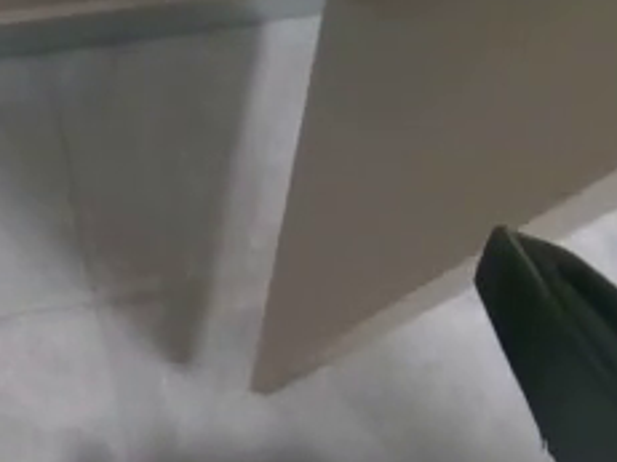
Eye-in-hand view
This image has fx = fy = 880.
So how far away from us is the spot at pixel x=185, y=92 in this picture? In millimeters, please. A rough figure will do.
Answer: 933 mm
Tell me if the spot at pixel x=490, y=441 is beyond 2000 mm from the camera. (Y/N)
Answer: N
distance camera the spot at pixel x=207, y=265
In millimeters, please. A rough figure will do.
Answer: 874 mm
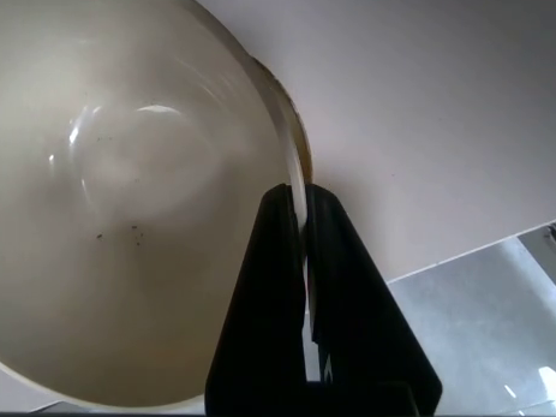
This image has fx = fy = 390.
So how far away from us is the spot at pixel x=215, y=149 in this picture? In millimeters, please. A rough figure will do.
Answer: 180 mm
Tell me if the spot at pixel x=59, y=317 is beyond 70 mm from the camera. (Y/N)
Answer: Y
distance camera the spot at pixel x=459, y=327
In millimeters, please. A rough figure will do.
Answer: 555 mm
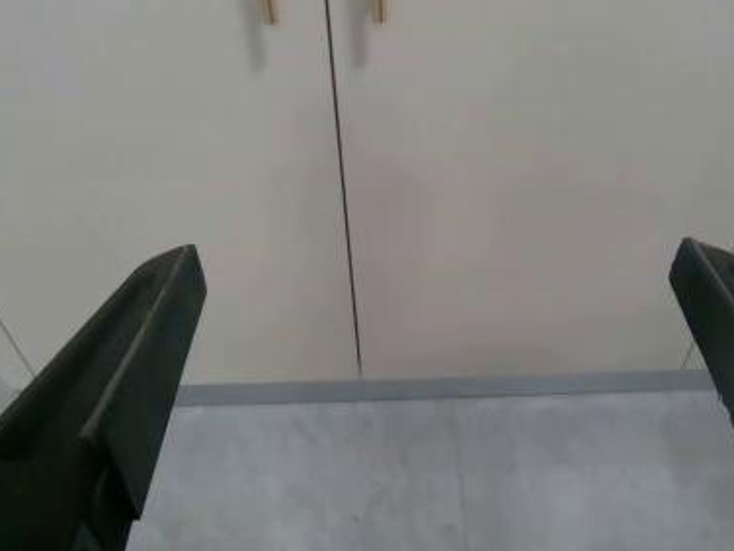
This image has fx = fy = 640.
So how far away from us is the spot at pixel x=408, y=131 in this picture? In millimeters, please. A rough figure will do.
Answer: 572 mm
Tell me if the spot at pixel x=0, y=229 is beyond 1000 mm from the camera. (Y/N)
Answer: N
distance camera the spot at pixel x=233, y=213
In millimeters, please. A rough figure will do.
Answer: 633 mm
